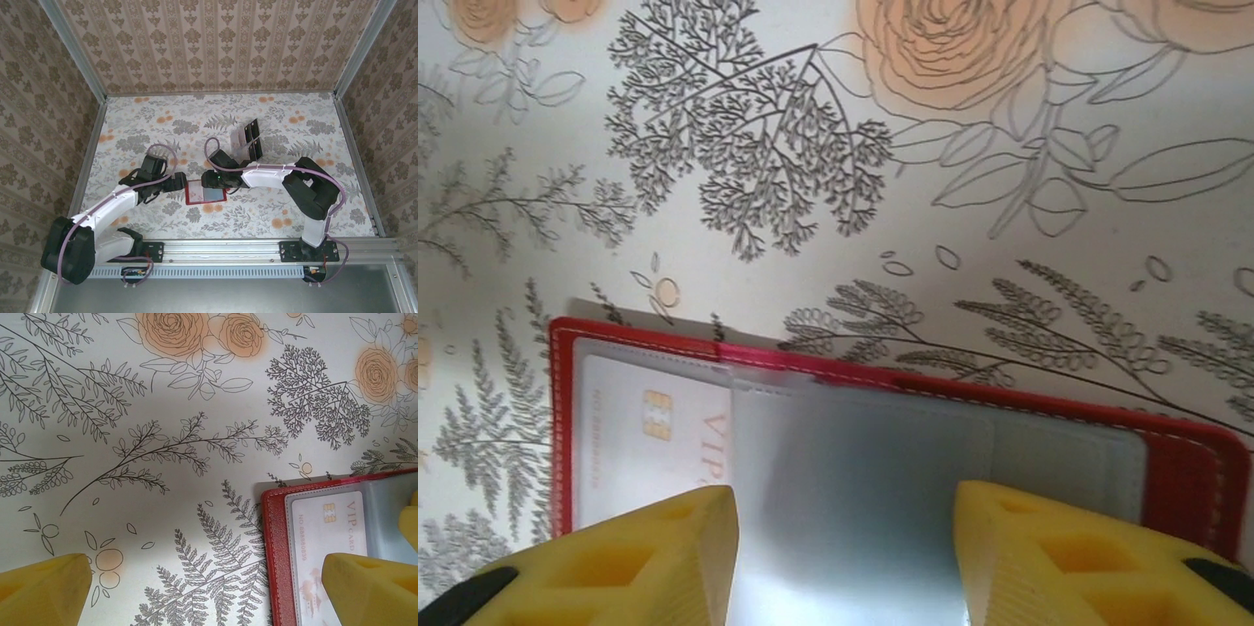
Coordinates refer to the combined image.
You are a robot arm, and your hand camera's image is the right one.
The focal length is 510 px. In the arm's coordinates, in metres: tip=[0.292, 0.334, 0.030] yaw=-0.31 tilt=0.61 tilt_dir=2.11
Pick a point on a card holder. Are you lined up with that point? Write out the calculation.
Card holder: pixel (1192, 479)
Spot straight below the gripper: (872, 485)
Error right in the picture ≈ 0.054 m
Error up in the picture ≈ 0.008 m
Picture right, in the arm's axes = (cos(yaw), sin(yaw)) = (cos(-0.31), sin(-0.31)) = (0.952, -0.305)
Picture up, in the arm's axes = (-sin(yaw), cos(yaw)) = (0.305, 0.952)
Move = error right × picture right + error up × picture up = 0.054 × (0.952, -0.305) + 0.008 × (0.305, 0.952) = (0.054, -0.009) m
New position = tip + move = (0.292, 0.334) + (0.054, -0.009) = (0.346, 0.325) m
Length of the move = √(0.054² + (-0.009)²) = 0.055 m
Lined up (within 0.02 m)? 0.055 ≥ 0.02, so no
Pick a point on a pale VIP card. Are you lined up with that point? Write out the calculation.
Pale VIP card: pixel (638, 429)
Spot straight below the gripper: (872, 485)
Error right in the picture ≈ -0.062 m
Error up in the picture ≈ 0.005 m
Picture right, in the arm's axes = (cos(yaw), sin(yaw)) = (cos(-0.31), sin(-0.31)) = (0.952, -0.305)
Picture up, in the arm's axes = (-sin(yaw), cos(yaw)) = (0.305, 0.952)
Move = error right × picture right + error up × picture up = -0.062 × (0.952, -0.305) + 0.005 × (0.305, 0.952) = (-0.057, 0.024) m
New position = tip + move = (0.292, 0.334) + (-0.057, 0.024) = (0.235, 0.358) m
Length of the move = √((-0.057)² + 0.024²) = 0.062 m
Lined up (within 0.02 m)? 0.062 ≥ 0.02, so no
